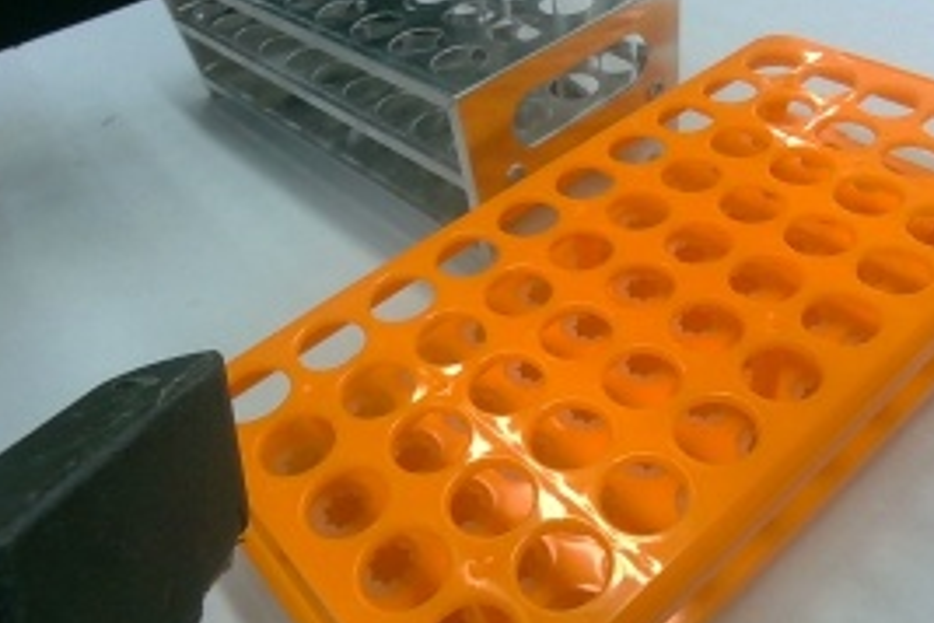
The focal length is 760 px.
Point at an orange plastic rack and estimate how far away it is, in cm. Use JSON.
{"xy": [561, 421], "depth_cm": 17.4}
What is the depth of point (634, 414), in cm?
17.0
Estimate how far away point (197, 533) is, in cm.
8.0
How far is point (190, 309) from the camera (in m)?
0.290
